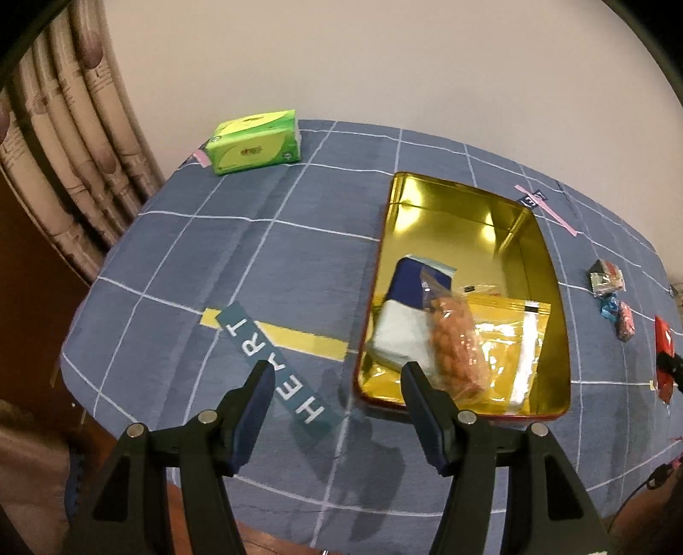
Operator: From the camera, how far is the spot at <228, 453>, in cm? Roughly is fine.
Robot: The depth is 6 cm.
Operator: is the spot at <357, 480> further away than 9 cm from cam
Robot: Yes
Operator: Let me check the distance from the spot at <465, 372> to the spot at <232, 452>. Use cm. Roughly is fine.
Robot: About 14 cm apart.
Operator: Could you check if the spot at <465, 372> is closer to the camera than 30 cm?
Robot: Yes
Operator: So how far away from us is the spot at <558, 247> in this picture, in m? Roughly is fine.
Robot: About 0.27 m.
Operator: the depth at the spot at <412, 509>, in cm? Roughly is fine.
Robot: Its depth is about 14 cm.
